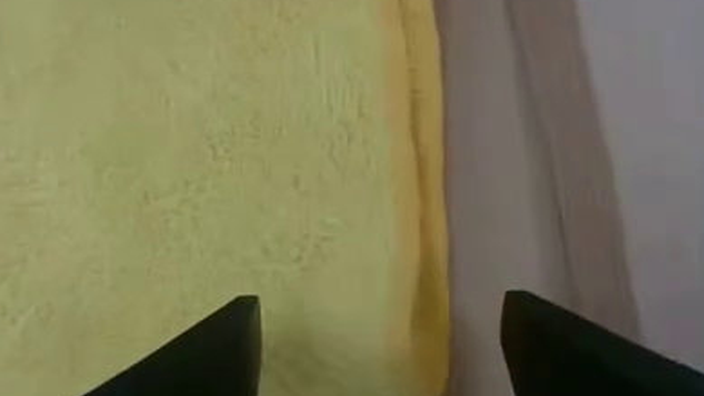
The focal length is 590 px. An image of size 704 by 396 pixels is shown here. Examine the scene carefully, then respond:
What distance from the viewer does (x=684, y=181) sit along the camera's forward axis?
0.386 ft

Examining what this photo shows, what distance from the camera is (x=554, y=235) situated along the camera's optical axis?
12.0cm

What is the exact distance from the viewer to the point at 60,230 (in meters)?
0.14

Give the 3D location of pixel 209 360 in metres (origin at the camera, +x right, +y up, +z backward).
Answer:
(-0.019, -0.021, -0.075)

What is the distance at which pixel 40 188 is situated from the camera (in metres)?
0.14

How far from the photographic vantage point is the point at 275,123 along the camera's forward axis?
0.437 feet

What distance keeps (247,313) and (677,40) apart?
0.338 ft

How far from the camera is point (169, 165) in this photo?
13.7 centimetres

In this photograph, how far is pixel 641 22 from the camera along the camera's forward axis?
12.7cm

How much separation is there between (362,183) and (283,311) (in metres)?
0.03

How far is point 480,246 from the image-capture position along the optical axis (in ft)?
0.40

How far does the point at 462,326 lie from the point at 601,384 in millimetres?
47

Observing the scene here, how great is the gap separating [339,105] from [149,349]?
69 mm

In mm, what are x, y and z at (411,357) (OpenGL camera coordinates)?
(12, -32, -116)

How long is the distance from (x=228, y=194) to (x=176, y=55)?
3.9cm

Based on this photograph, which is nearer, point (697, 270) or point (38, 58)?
point (697, 270)

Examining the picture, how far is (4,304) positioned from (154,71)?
6.8cm

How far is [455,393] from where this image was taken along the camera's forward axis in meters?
0.12

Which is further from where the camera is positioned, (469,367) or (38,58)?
(38,58)

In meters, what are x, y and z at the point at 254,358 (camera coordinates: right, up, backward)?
(-0.016, -0.026, -0.092)
